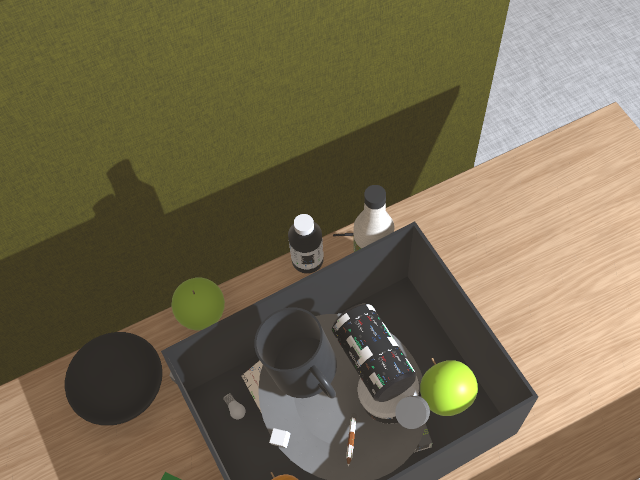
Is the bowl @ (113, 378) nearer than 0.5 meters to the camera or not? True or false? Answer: False
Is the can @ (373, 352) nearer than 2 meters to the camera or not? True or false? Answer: True
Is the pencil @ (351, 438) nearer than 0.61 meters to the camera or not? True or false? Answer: False
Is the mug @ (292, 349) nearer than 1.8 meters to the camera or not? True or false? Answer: True
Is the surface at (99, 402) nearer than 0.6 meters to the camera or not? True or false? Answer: False
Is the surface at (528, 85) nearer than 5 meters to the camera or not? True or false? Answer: True
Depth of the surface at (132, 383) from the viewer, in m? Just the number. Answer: 1.31
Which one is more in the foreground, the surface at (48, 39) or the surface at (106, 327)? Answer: surface at (48, 39)
